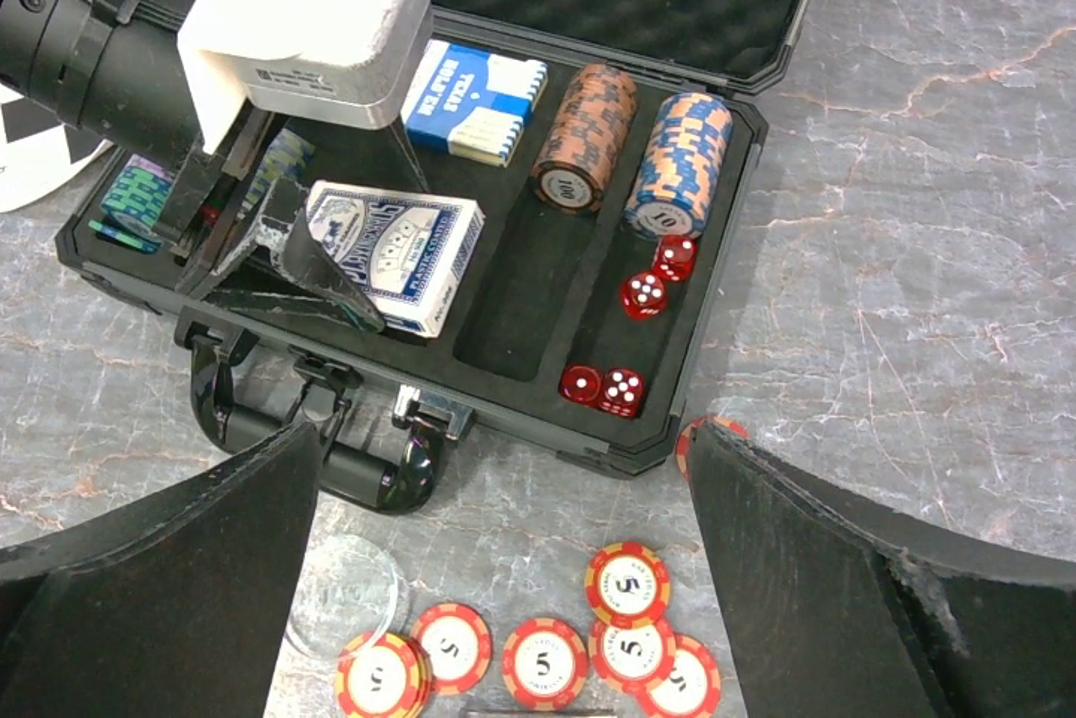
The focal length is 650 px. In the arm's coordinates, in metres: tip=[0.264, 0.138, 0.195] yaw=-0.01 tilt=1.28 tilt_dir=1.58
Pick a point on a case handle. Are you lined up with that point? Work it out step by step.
Case handle: at (378, 485)
Going straight down, the gripper lands at: (526, 537)
Offset right in the picture ≈ -0.070 m
Offset up in the picture ≈ 0.021 m
Picture right, in the arm's axes = (cos(yaw), sin(yaw)) = (cos(-0.01), sin(-0.01)) = (1.000, -0.010)
Picture up, in the arm's axes = (-sin(yaw), cos(yaw)) = (0.010, 1.000)
Move = offset right * picture right + offset up * picture up = -0.070 * (1.000, -0.010) + 0.021 * (0.010, 1.000) = (-0.070, 0.022) m
Goal = tip + move = (0.264, 0.138) + (-0.070, 0.022) = (0.194, 0.160) m
Distance to move = sqrt((-0.070)^2 + 0.022^2) = 0.073 m
Lined up (within 0.02 m)? 0.073 >= 0.02, so no
